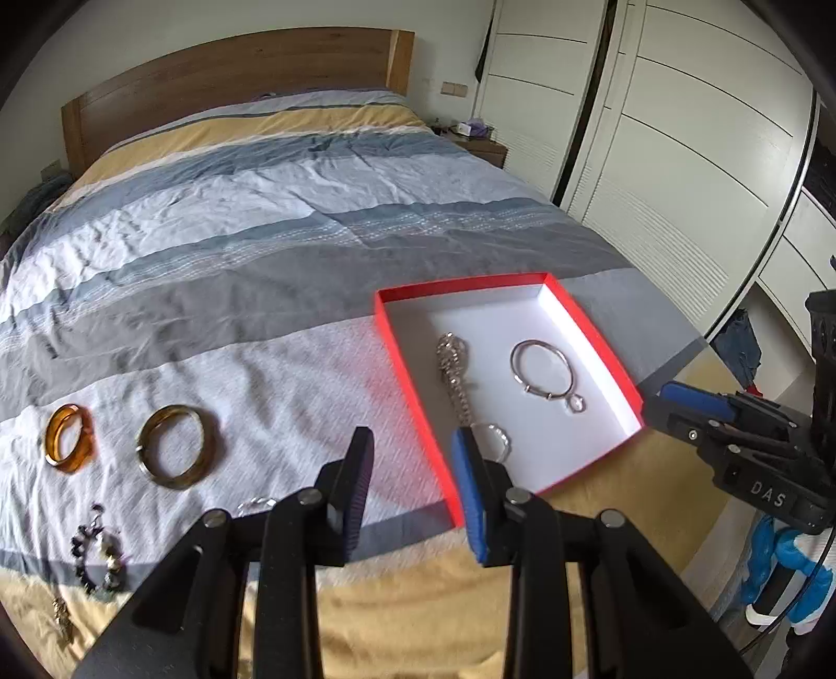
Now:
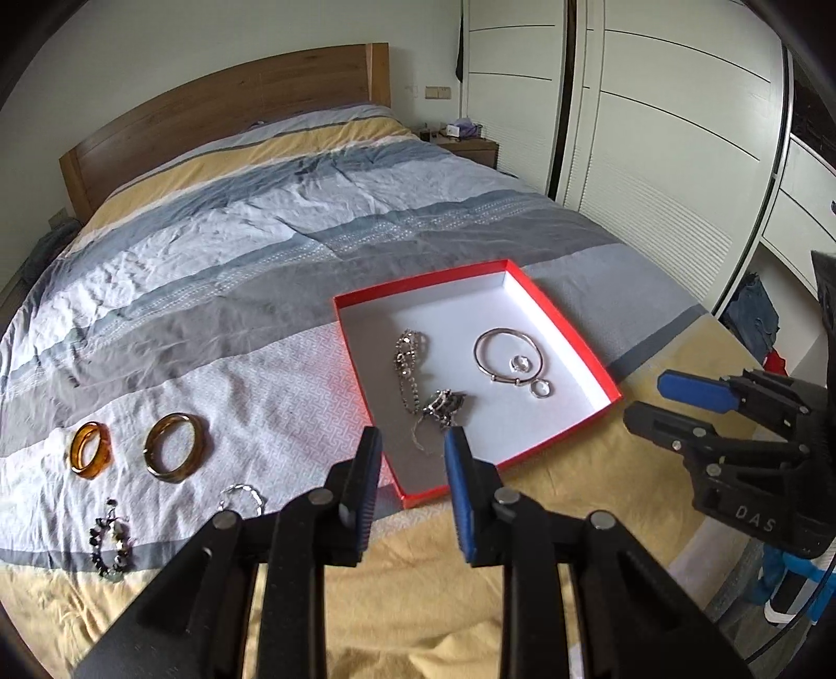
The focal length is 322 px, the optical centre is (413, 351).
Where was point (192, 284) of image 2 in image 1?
[194, 253]
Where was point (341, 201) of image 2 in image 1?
[361, 185]
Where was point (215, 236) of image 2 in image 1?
[220, 204]
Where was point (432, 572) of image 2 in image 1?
[486, 590]
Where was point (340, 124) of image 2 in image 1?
[355, 106]
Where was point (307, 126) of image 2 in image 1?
[321, 104]
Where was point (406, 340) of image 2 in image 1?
[448, 345]
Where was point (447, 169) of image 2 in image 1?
[467, 168]
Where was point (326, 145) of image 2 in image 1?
[339, 126]
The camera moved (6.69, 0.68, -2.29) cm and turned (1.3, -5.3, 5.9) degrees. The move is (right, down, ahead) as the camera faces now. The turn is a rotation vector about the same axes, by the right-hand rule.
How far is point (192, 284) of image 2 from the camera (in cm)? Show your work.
Same point in image 1: (194, 253)
Lens distortion: too large to triangulate
Depth ≈ 42.2 cm
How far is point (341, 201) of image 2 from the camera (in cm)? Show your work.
Same point in image 1: (361, 185)
Lens distortion: too large to triangulate
Depth ≈ 59.0 cm
